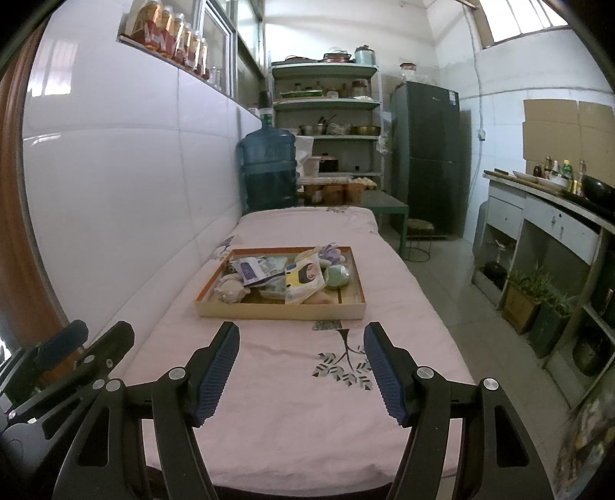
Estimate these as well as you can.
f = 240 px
**What is the depth value of the spot at [373, 177]? No need to be exact.**
81 inches

**Tell me the distance from the camera to the spot at [452, 100]. No need to be exact.**
55 inches

**How far back is the spot at [326, 70] relative to the spot at [176, 116], as seen by the camera? No need to be exact.**
48 inches

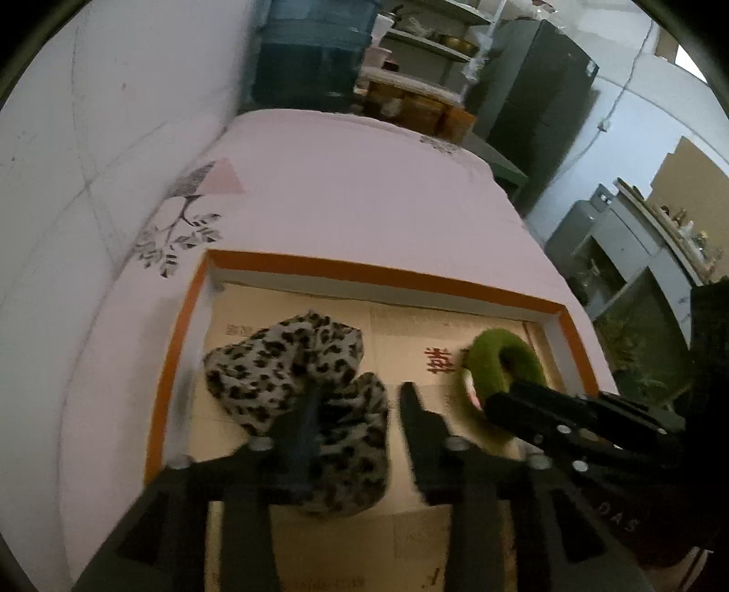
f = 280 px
**What is the depth value of the spot at [356, 245]? No need to be exact.**
9 inches

**Tell me the distance from the camera to the spot at [559, 147]. No need to be exact.**
52 inches

**How far back is the spot at [299, 176] relative to the spot at [380, 430], as seen by the camera? No need to be exact.**
7 inches

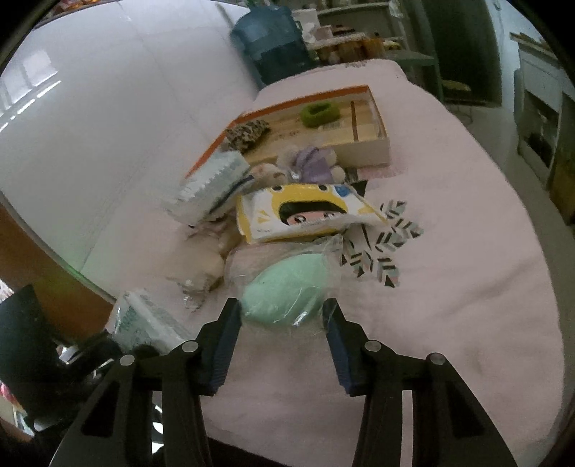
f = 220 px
**What is the depth value of the spot at [279, 378]? No need to be exact.**
5 inches

**Tell me the distance from the camera to the spot at [336, 218]. No need to be exact.**
6 inches

**How far back is the spot at [157, 162] relative to the spot at [358, 350], as seen by the camera? No need to be exact.**
12 inches

